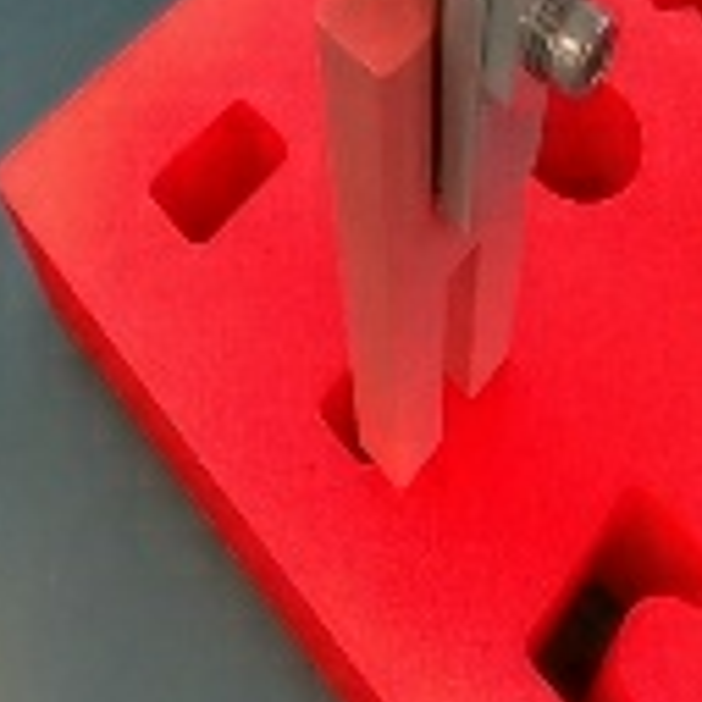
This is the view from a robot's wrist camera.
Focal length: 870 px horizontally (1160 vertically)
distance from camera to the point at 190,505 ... 25.6 cm
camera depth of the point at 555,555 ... 19.2 cm
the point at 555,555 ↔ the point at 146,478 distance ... 12.6 cm
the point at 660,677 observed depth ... 18.0 cm
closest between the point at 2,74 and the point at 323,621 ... the point at 323,621
